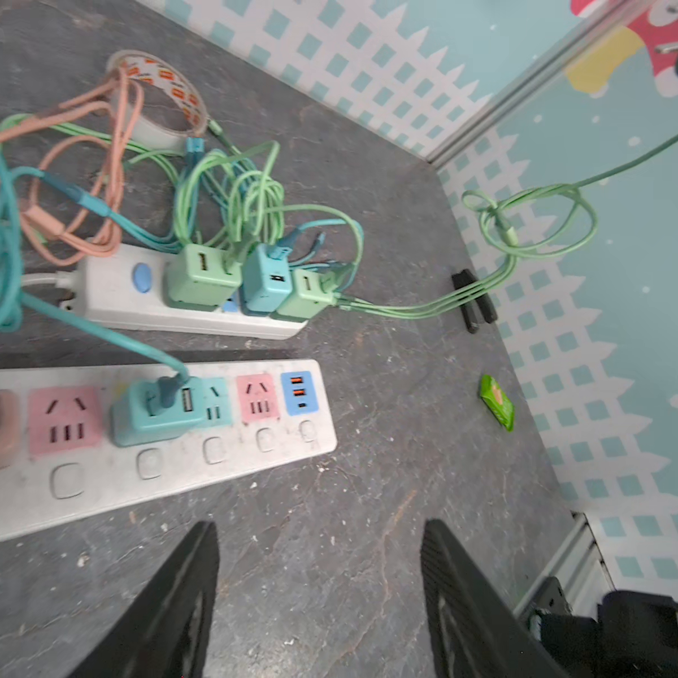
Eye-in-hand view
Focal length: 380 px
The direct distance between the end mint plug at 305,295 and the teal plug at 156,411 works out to 15.0 centimeters.
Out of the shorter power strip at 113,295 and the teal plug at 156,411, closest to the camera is the teal plug.
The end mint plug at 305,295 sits 30.4 centimeters from the camera.
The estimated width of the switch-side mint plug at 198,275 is 5.2 centimeters.
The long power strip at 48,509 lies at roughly 18.8 centimeters from the camera.
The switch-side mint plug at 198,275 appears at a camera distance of 24.4 centimeters.
